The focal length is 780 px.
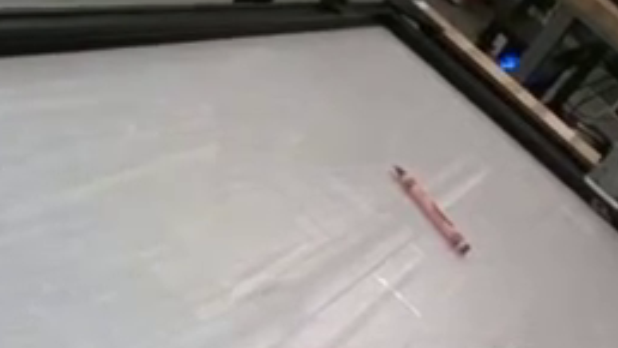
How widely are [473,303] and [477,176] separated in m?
0.207

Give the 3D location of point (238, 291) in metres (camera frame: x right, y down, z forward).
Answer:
(-0.036, 0.062, 0.414)

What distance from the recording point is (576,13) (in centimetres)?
154.5

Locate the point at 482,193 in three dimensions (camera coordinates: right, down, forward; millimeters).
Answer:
(157, 17, 690)

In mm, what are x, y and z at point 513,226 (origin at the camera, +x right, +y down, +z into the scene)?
(181, 46, 669)

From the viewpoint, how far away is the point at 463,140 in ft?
2.510

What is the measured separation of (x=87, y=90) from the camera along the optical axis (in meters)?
0.491

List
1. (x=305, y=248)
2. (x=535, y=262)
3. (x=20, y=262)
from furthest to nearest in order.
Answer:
1. (x=535, y=262)
2. (x=305, y=248)
3. (x=20, y=262)

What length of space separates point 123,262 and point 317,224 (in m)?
0.152

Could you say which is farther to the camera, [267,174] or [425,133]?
[425,133]

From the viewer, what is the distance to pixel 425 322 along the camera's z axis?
481 mm

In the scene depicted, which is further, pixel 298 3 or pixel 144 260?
pixel 298 3

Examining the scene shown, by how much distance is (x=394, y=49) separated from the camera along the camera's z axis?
86.4cm

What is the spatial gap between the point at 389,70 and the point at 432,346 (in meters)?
0.396

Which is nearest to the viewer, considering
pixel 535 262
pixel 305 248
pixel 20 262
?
pixel 20 262

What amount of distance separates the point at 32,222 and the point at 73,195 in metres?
0.033

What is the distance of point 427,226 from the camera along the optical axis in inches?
22.98

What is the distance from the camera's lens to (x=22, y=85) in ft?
1.516

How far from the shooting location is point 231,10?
2.183 ft

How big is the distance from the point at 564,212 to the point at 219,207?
441 millimetres

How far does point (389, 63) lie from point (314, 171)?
0.966 feet

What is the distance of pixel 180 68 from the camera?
1.877 ft

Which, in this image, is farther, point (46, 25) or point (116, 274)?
point (46, 25)
